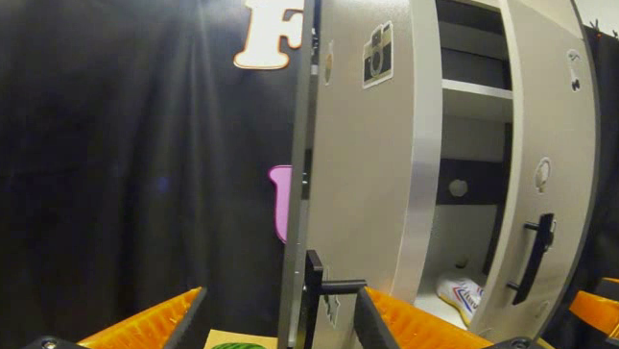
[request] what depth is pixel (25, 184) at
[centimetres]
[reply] 31.8 centimetres.
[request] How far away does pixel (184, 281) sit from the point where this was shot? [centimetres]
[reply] 78.6 centimetres.
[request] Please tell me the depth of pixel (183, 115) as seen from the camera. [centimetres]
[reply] 75.3 centimetres.
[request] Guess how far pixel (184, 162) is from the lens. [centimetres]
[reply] 77.0 centimetres.
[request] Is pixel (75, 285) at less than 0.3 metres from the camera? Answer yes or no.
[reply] No.
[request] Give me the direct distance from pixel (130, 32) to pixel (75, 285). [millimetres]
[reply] 597 millimetres.
